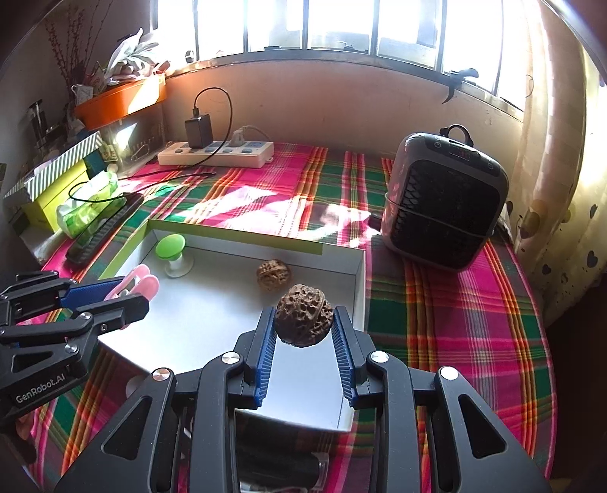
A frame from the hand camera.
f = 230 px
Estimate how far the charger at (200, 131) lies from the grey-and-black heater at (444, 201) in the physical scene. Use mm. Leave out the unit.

425

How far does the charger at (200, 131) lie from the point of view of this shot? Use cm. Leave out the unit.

37.6

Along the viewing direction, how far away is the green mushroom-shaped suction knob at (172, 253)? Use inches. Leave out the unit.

7.7

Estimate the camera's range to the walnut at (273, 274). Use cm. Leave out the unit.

19.4

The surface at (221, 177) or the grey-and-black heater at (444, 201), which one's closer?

grey-and-black heater at (444, 201)

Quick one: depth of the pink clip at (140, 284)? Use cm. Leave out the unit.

12.4

